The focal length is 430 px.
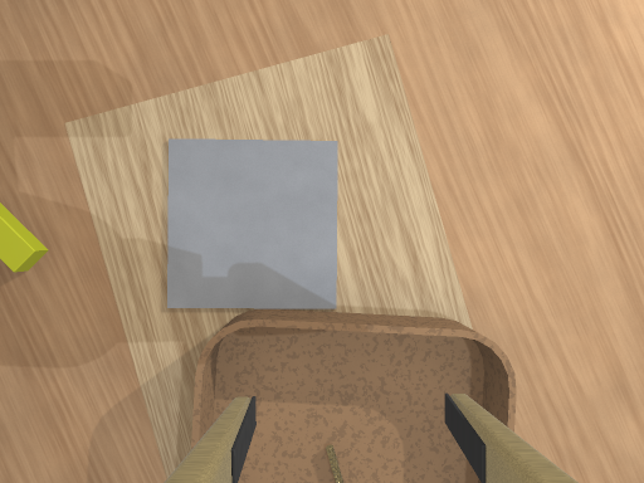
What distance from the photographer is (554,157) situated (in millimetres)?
274

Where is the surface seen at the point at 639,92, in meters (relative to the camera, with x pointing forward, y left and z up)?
(0.275, -0.205, 0.096)

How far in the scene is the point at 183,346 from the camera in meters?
0.27

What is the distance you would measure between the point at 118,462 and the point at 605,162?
363mm

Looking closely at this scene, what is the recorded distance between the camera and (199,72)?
0.882 ft

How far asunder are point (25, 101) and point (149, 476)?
24.7 centimetres

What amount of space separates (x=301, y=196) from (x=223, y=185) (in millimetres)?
49

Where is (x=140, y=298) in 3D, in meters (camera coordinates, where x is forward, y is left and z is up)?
(0.267, 0.114, -0.036)

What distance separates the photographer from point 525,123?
273mm

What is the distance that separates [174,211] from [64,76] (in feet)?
0.36

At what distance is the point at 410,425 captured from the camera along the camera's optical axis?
26.8 centimetres

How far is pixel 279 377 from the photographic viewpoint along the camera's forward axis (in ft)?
0.87

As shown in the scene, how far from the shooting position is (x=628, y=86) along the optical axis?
0.901 feet

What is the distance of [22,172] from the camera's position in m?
0.27
